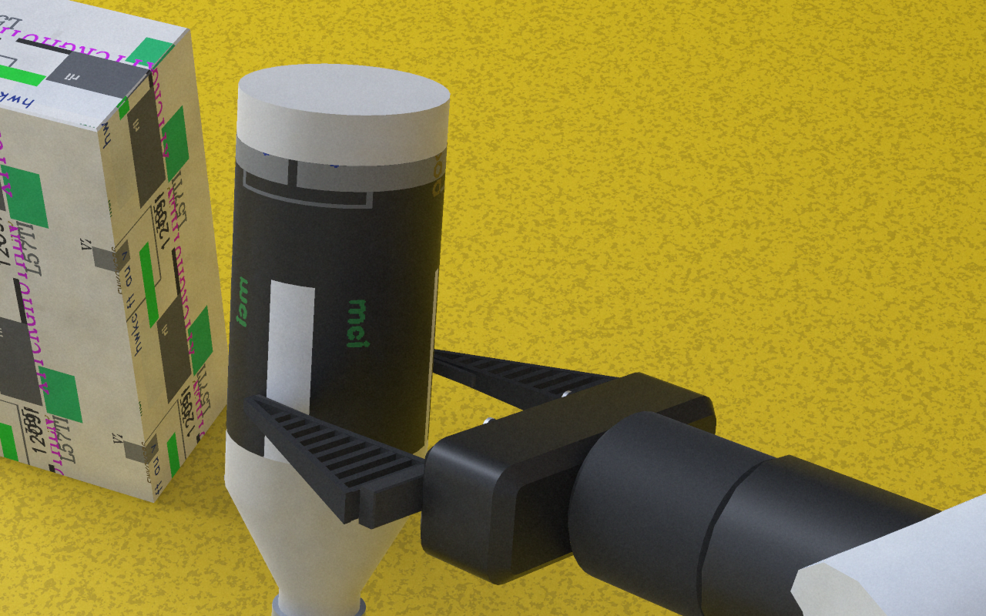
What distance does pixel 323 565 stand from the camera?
0.741 meters

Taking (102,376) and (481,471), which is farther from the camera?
(102,376)

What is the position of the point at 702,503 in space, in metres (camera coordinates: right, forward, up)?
(0.055, 0.629, -0.051)

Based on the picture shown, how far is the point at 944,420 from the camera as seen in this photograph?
36.08 inches

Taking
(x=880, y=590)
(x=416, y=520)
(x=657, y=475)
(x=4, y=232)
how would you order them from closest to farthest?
(x=880, y=590), (x=657, y=475), (x=4, y=232), (x=416, y=520)

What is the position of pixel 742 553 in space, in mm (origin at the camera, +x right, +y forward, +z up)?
(64, 615, -63)

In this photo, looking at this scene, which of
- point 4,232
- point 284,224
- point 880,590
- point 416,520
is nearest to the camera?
point 880,590

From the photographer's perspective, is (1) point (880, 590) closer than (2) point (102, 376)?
Yes

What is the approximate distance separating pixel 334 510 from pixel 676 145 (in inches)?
17.01

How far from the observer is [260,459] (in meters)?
0.726

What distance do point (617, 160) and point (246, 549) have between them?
0.270 m

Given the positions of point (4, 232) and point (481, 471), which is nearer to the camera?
point (481, 471)

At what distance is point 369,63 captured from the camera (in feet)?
3.611

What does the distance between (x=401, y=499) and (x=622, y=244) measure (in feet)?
1.183

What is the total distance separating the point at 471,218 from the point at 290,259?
0.317 m

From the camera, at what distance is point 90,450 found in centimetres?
88.4

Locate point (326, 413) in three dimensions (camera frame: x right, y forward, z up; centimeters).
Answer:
(-4.9, 71.5, -3.1)

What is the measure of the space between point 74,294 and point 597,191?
0.902 ft

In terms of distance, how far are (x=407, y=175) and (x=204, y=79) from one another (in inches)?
16.26

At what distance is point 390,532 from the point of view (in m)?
0.744

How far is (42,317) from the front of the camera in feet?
2.779

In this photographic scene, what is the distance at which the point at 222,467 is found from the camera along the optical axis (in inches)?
35.57

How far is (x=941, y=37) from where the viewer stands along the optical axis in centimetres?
111.0
